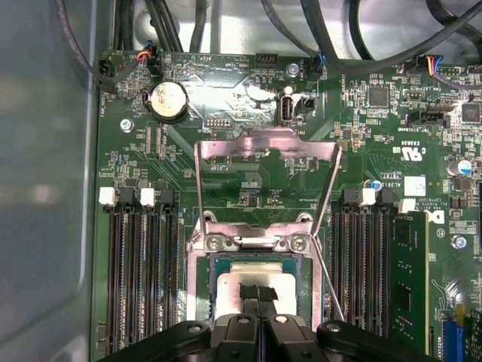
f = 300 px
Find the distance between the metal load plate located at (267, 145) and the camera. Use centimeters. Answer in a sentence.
The camera is separated from the metal load plate located at (267, 145) by 12.0 centimeters.
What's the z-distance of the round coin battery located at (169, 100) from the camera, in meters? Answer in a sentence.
Along the camera's viewing axis, the round coin battery located at (169, 100) is 0.167 meters out.
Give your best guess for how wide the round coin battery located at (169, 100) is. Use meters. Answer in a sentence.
To grasp the round coin battery located at (169, 100), the gripper must open about 0.024 meters.
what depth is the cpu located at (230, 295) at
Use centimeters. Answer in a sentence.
Seen from the camera, the cpu located at (230, 295) lies at a depth of 16.1 centimeters.
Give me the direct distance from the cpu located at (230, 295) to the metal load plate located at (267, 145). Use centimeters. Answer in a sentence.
In the real scene, the cpu located at (230, 295) and the metal load plate located at (267, 145) are separated by 8.7 centimeters, point to point.
